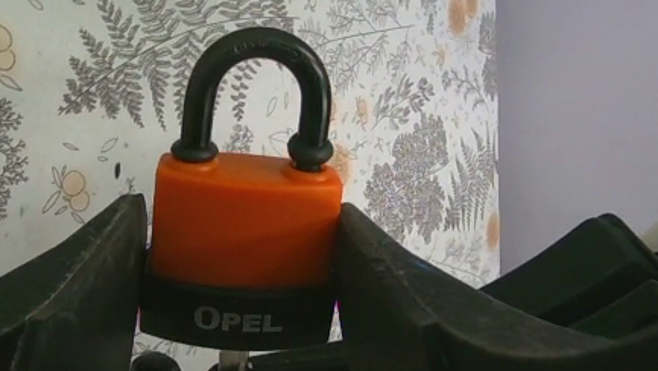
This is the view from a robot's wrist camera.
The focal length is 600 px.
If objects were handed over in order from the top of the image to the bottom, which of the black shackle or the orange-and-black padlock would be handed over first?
the black shackle
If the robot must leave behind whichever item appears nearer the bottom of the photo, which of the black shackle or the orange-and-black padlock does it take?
the black shackle
